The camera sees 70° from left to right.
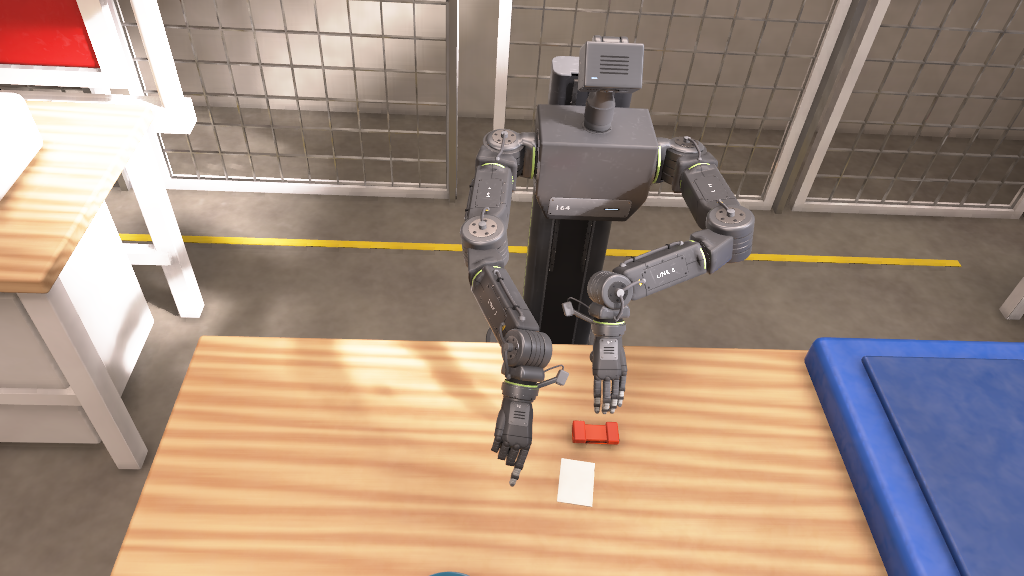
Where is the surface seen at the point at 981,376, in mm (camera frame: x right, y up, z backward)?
(1033, -195, -1620)

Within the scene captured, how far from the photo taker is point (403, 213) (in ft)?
10.616

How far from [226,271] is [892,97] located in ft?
10.968

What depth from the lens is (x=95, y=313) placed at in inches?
87.19

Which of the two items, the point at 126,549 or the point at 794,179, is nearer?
the point at 126,549

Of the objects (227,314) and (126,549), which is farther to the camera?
(227,314)

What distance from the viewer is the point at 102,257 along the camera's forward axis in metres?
2.247

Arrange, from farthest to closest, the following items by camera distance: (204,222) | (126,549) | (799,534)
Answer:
1. (204,222)
2. (799,534)
3. (126,549)

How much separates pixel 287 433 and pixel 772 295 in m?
2.143

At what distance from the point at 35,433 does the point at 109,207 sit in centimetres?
124.4

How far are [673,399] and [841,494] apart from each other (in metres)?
0.384

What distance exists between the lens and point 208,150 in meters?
3.481

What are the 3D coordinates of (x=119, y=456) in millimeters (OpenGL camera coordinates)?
(-1182, -508, -2219)

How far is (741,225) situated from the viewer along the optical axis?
142.7 centimetres

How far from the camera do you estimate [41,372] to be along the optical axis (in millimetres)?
2021

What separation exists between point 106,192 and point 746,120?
10.068 ft

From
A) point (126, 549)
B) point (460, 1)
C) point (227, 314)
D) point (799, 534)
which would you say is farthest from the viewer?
point (460, 1)

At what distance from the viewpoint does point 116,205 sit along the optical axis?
10.359ft

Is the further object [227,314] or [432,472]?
[227,314]

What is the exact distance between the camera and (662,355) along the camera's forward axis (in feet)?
5.710

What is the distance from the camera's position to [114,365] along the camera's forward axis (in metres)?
2.343

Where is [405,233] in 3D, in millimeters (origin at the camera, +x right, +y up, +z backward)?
(-454, 232, -3141)

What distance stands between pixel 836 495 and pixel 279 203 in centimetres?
254.2
